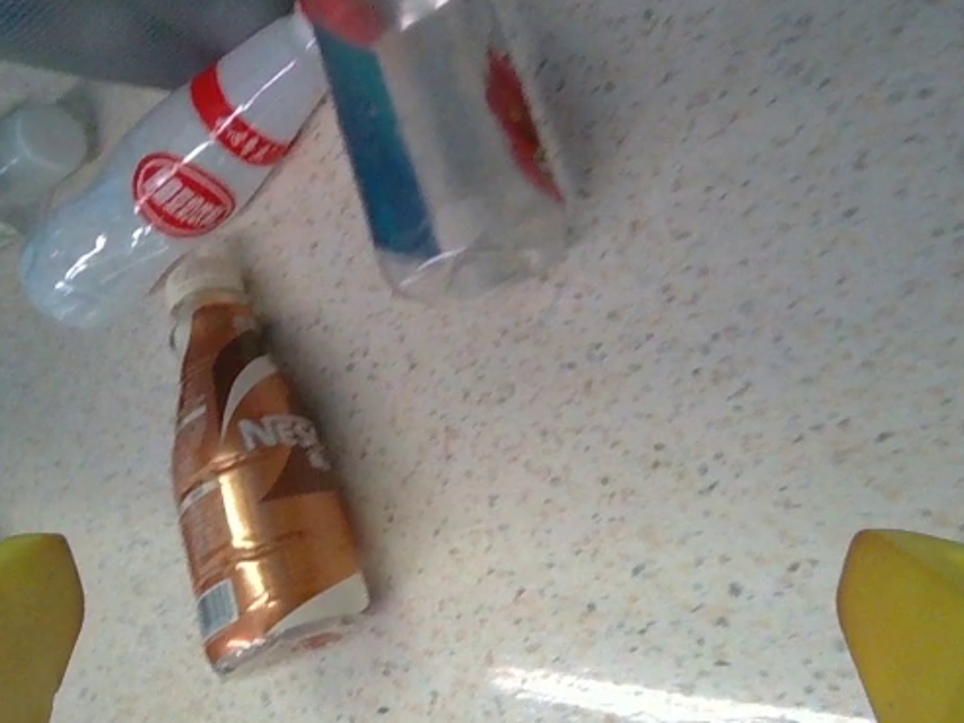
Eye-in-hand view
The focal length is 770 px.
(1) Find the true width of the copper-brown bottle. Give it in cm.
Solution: 5.4
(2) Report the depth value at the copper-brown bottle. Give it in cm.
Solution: 26.5
